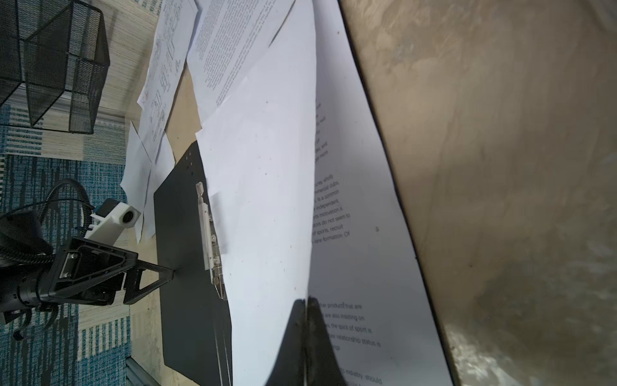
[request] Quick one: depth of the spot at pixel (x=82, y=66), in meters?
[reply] 0.426 m
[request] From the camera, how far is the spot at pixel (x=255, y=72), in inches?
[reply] 8.7 in
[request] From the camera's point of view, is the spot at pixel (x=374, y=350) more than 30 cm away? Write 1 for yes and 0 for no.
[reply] 0
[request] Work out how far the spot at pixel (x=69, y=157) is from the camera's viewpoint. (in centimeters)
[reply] 67.5 cm
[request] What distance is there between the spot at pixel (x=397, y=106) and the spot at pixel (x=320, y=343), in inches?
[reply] 4.7 in
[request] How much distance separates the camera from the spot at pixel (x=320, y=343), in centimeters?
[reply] 6.9 cm
